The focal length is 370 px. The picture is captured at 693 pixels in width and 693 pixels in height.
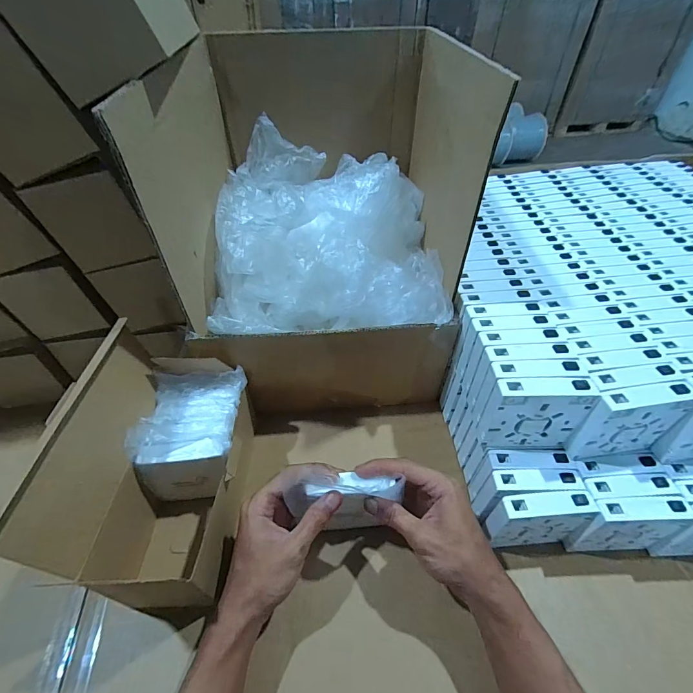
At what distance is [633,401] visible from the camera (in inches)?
12.44

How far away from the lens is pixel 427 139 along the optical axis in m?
0.521

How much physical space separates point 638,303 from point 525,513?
10.60 inches

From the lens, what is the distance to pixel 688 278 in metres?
0.442

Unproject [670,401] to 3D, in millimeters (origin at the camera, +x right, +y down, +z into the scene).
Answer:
(283, 48, 320)

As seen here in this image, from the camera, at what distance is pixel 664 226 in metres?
0.525

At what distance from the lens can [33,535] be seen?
26.0cm

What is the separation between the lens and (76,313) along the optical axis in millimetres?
468

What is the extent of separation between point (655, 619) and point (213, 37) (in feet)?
2.564

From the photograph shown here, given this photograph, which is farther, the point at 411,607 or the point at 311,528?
the point at 411,607

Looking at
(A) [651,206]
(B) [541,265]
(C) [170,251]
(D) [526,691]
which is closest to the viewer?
(D) [526,691]

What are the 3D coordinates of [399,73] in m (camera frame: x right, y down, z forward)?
(0.072, -0.368, 0.494)

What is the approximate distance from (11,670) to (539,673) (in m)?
0.440

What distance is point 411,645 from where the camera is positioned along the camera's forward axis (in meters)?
0.333

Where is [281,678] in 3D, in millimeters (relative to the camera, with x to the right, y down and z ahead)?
(-57, 287, 317)

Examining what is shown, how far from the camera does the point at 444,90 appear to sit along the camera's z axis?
1.569ft

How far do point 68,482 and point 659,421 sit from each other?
518 mm

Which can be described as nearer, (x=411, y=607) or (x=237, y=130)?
(x=411, y=607)

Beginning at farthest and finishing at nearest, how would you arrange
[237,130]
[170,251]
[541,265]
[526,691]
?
[237,130] > [541,265] > [170,251] > [526,691]

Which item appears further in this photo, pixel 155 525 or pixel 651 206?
pixel 651 206

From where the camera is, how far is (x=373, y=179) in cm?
45.4

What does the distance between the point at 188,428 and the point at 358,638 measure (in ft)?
0.847

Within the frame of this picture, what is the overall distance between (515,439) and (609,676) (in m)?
0.212
